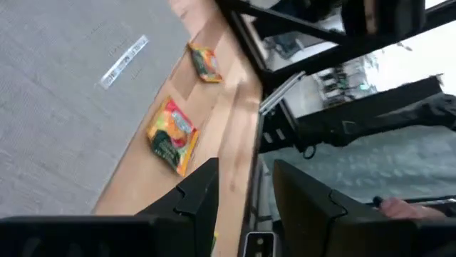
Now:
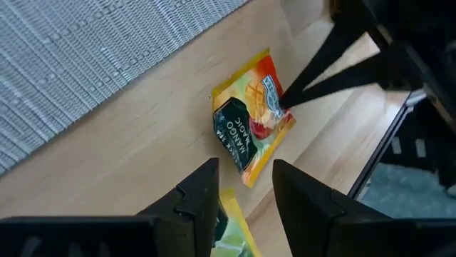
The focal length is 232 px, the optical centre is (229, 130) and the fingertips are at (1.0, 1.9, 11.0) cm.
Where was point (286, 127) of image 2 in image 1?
[194, 137]
